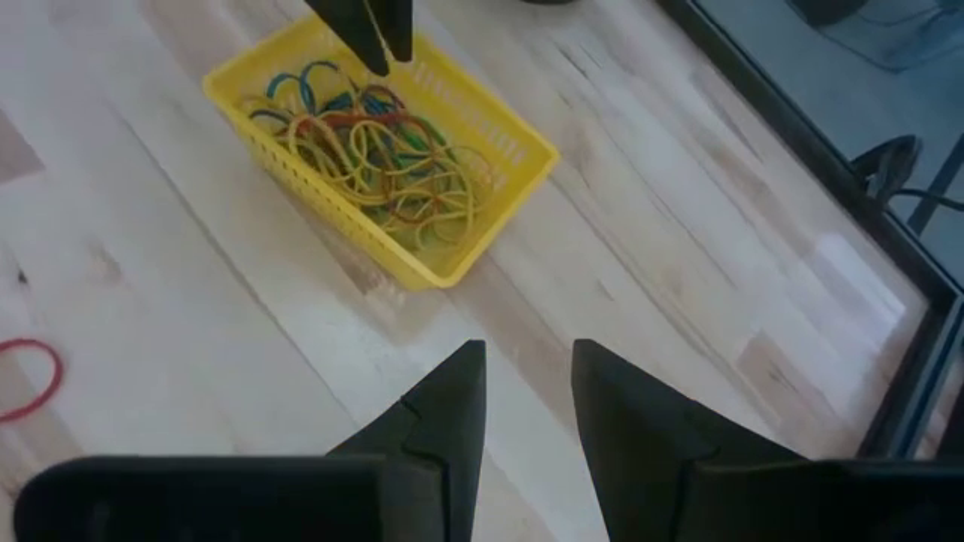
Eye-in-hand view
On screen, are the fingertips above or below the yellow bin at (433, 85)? below
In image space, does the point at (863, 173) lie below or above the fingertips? above
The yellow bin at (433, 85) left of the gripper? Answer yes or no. yes
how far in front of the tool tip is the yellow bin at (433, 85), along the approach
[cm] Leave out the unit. 21.9
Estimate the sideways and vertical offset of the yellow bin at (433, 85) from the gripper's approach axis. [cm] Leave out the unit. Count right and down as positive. [-4.2, -6.0]
